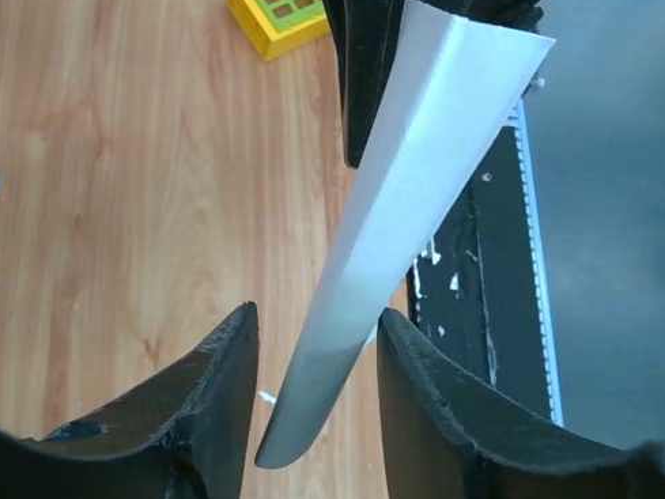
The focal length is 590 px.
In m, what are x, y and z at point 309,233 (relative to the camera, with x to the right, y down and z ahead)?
(-0.019, -0.013, 0.481)

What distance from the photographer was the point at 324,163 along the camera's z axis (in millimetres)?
500

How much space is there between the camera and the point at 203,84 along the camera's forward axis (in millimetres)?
483

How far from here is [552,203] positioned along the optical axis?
0.559m

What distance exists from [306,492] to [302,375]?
0.346 meters

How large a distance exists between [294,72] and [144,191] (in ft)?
0.549

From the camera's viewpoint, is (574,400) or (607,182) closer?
(574,400)

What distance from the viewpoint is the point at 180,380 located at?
9.5 centimetres

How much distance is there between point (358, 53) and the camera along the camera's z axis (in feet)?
0.380

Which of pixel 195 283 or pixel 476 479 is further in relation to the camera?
pixel 195 283

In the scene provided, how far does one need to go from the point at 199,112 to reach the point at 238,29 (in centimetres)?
8.7

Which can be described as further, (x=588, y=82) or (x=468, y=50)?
(x=588, y=82)

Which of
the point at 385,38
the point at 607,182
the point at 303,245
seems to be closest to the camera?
the point at 385,38

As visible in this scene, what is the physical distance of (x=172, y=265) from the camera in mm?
442

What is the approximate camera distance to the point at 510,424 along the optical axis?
0.080 meters

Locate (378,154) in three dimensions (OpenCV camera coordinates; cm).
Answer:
(0.8, -1.7, 10.6)

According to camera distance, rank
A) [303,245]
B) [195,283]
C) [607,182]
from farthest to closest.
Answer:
[607,182] → [303,245] → [195,283]

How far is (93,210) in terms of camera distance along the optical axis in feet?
1.424

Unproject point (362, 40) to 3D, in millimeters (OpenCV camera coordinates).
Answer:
(6, -40, 114)

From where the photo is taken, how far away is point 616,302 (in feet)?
1.816

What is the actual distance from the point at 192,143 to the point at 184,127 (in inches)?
0.59

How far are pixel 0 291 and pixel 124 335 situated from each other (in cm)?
8.9

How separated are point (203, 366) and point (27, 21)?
459 millimetres
